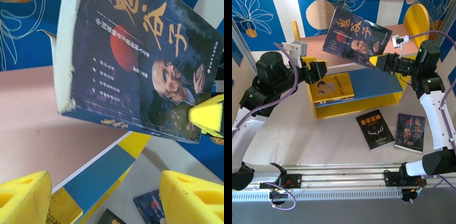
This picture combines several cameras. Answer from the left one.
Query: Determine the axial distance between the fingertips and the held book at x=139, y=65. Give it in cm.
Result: 9.2 cm
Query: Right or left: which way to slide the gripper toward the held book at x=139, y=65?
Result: right
